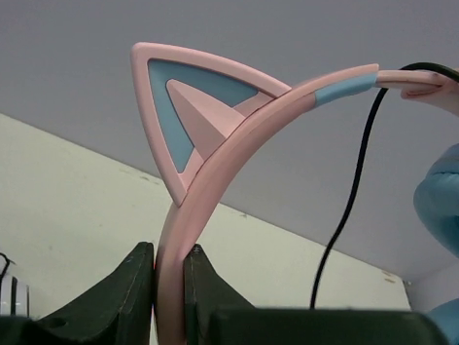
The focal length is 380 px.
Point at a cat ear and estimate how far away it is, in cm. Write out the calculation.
Position in the image: (194, 95)
Edge pixels: (132, 50), (226, 139)
Size in the image = √((226 - 132)² + (139 - 50)²) = 129 px
True size ≈ 4.2 cm
Depth = focal length × true size / size in the image = 380 × 4.2 / 129 = 12.4 cm
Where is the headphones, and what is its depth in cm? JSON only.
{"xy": [210, 109], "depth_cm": 12.7}
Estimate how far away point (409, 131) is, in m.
0.647
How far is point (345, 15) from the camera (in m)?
0.526
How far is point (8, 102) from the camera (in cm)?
71.3
